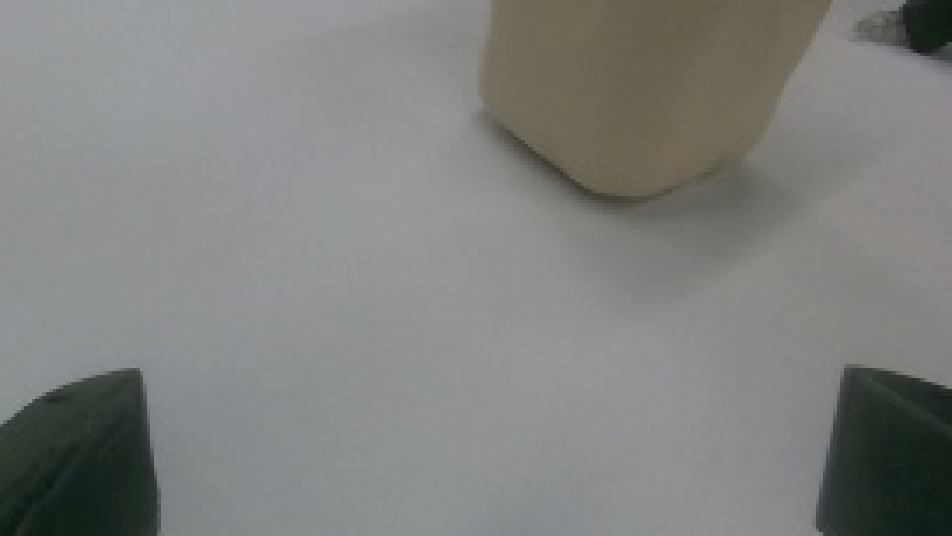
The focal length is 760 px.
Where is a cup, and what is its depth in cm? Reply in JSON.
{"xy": [649, 47], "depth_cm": 20.1}
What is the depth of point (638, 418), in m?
0.188
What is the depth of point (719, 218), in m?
0.249
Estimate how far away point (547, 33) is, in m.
0.223
